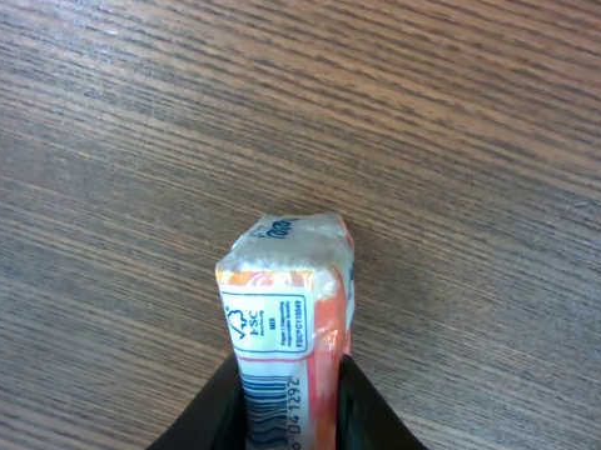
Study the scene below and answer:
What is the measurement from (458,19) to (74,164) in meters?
0.12

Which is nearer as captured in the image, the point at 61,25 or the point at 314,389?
the point at 314,389

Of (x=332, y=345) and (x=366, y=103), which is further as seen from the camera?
(x=366, y=103)

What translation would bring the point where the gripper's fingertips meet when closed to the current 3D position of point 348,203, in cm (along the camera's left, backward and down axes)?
(-1.7, -2.5, -4.1)

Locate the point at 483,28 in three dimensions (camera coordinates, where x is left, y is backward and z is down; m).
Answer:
(-0.049, -0.109, -0.053)

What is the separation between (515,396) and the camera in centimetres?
13.0

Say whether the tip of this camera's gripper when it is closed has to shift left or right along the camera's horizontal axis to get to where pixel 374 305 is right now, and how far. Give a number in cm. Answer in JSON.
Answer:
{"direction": "right", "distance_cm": 2.6}

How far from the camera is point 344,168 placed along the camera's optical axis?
118 millimetres

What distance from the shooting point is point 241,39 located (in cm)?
11.3

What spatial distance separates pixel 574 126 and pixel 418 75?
0.04m

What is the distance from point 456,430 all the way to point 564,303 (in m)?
0.05

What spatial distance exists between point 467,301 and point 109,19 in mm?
134

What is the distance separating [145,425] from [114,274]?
0.182 feet

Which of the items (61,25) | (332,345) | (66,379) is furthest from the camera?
(66,379)

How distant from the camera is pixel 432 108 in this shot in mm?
114

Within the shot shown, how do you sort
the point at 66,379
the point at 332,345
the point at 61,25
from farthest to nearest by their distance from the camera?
the point at 66,379 > the point at 61,25 > the point at 332,345

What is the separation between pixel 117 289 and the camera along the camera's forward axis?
12.9 centimetres

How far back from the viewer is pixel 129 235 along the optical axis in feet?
0.41

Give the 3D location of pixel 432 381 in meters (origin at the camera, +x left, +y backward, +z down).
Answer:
(-0.042, -0.130, 0.050)

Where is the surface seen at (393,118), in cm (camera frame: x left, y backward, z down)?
(-2.6, -11.5, -3.0)

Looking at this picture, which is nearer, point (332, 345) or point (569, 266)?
point (332, 345)

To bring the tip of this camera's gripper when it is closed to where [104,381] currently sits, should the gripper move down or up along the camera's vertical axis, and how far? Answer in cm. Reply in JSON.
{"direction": "down", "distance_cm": 1.9}

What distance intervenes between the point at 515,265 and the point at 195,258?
0.316 ft

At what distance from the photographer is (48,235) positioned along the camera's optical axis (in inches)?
5.00

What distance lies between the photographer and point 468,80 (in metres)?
0.11

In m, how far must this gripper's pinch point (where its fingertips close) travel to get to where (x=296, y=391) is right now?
0.02

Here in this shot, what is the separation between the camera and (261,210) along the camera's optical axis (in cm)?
12.2
